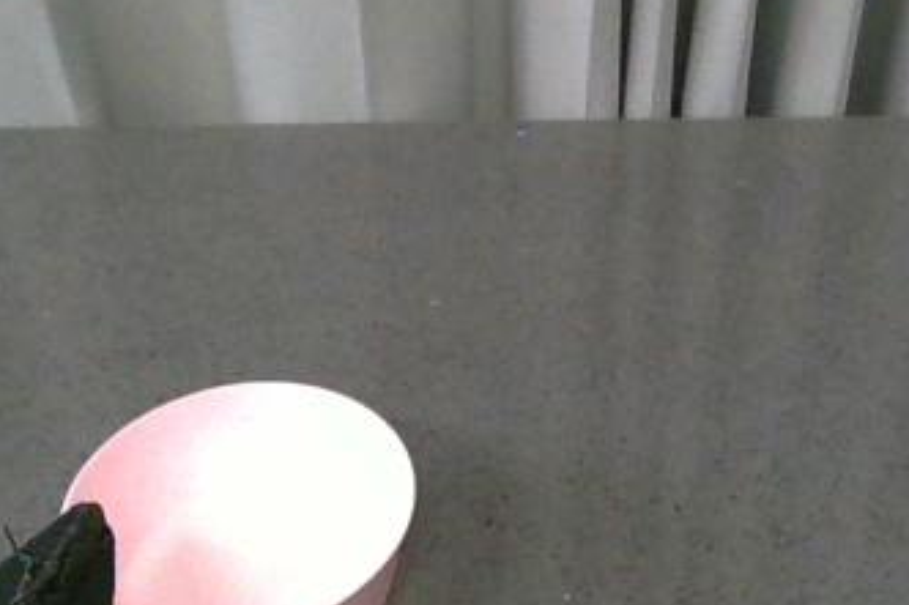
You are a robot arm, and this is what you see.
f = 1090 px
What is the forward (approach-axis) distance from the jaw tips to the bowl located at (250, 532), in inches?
Roughly 9.3in ahead of the tips.
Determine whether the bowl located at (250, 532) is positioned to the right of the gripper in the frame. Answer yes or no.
No
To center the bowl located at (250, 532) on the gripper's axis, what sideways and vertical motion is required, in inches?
Move 3.7in to the left and 8.6in down.
